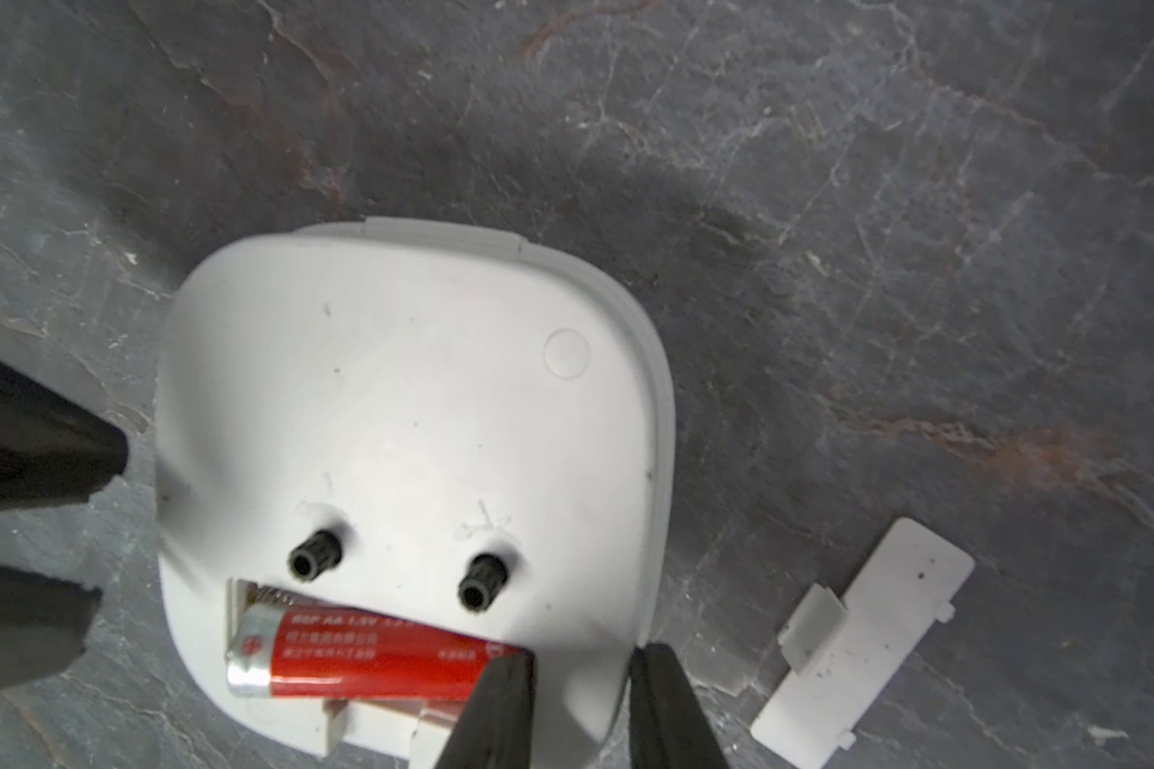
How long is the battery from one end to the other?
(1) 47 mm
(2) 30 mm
1
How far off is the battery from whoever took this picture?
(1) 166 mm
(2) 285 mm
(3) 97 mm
3
